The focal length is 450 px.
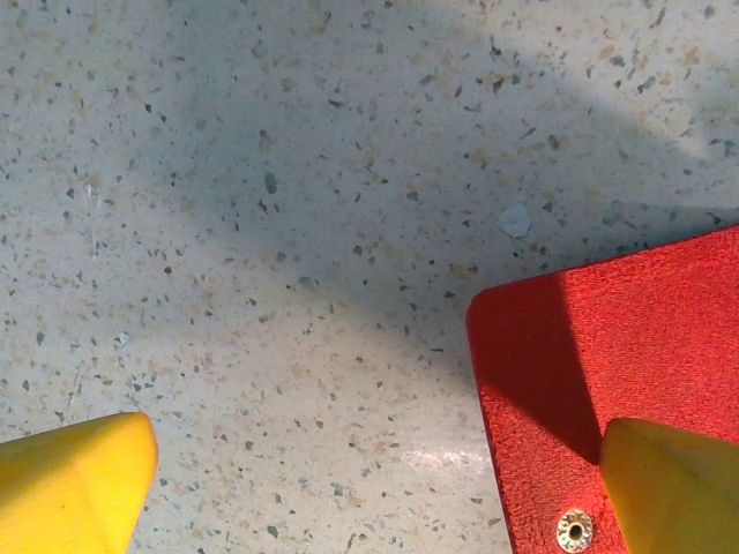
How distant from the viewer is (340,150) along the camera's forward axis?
0.378ft

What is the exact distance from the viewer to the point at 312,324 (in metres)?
0.124

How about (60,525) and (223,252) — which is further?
(223,252)

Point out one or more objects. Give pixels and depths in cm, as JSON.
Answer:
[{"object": "holder", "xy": [601, 346], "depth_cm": 9.2}, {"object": "snap stud", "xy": [568, 530], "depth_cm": 9.6}]

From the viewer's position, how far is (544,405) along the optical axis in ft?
0.300

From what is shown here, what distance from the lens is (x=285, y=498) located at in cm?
13.6

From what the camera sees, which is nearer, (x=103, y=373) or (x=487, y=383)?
(x=487, y=383)

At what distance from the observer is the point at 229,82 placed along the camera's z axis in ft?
0.388

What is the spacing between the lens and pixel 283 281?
0.124m

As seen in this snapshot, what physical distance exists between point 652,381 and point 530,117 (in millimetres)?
65

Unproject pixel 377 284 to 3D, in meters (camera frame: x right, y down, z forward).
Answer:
(0.002, 0.002, 0.119)

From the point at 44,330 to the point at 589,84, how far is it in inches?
6.78

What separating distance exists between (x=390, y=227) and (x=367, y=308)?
22mm

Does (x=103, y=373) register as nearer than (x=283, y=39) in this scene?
No

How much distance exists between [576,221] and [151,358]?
12.6 cm

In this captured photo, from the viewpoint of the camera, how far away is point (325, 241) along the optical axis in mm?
120

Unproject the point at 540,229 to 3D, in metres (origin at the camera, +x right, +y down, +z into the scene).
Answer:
(0.041, -0.011, 0.108)

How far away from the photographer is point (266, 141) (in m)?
0.119
